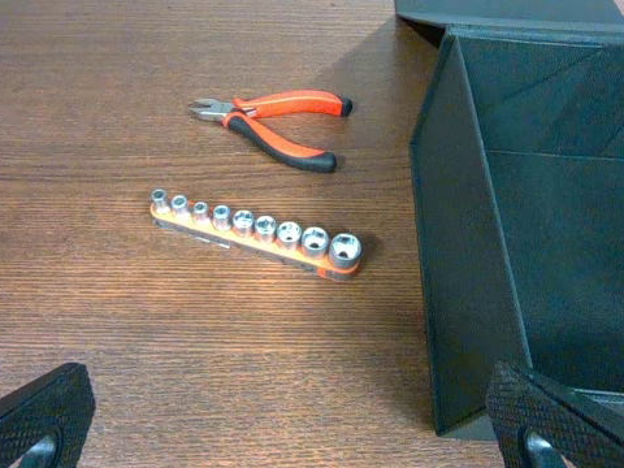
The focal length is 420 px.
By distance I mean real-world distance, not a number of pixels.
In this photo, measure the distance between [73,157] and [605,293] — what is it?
0.328 m

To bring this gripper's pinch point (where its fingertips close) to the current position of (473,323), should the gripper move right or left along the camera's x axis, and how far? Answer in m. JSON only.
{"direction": "right", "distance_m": 0.068}

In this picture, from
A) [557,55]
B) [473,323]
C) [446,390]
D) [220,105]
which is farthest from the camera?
[220,105]

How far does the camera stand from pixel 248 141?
0.286m

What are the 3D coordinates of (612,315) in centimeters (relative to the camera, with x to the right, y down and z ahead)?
(15.7, 4.2, 22.5)

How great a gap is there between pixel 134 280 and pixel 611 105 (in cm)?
29.2

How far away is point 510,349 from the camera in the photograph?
5.45 inches

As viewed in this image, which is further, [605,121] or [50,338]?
[605,121]

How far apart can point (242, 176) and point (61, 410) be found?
0.201 meters

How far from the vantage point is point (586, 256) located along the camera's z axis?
0.245 meters

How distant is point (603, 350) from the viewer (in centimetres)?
21.4

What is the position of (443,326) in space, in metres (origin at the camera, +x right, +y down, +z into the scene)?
(0.060, 0.043, 0.196)

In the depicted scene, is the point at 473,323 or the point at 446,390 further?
the point at 446,390

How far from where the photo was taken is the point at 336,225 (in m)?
0.251

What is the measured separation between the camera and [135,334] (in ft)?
0.682

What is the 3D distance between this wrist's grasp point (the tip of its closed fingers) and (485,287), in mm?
97

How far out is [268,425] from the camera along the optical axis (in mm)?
188

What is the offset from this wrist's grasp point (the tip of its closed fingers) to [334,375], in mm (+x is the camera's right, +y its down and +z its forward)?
(16, 34, 107)

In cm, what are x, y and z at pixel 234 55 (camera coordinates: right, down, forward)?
(-6.3, -14.5, 34.0)

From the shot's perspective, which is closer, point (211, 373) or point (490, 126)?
point (211, 373)

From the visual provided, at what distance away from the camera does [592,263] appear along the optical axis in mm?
243

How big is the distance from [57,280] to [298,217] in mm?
138

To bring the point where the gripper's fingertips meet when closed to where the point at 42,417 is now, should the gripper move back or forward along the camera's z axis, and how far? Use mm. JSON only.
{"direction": "back", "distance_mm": 21}

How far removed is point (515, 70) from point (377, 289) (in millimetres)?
144

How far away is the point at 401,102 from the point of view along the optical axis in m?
0.315

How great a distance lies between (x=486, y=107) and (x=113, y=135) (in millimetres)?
243

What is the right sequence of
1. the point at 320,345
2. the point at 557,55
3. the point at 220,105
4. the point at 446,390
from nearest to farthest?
the point at 446,390 < the point at 320,345 < the point at 557,55 < the point at 220,105
